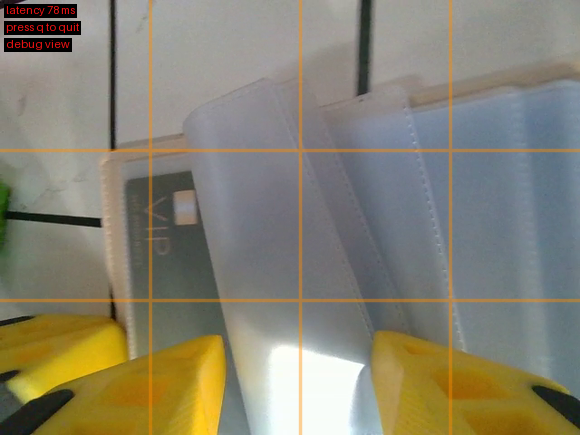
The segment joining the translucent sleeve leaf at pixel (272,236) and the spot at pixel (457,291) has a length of 5 centimetres.
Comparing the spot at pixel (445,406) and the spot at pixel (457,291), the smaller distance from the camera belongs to the spot at pixel (445,406).
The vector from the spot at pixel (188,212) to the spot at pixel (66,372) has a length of 6 centimetres.
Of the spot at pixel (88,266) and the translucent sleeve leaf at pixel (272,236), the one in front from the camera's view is the translucent sleeve leaf at pixel (272,236).
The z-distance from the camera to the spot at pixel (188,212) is 12 centimetres.
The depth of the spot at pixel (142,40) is 13 centimetres.
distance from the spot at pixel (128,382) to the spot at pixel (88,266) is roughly 10 centimetres
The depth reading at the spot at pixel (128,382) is 7 centimetres.
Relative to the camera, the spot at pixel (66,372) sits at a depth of 11 centimetres.
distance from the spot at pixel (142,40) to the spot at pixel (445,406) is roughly 15 centimetres
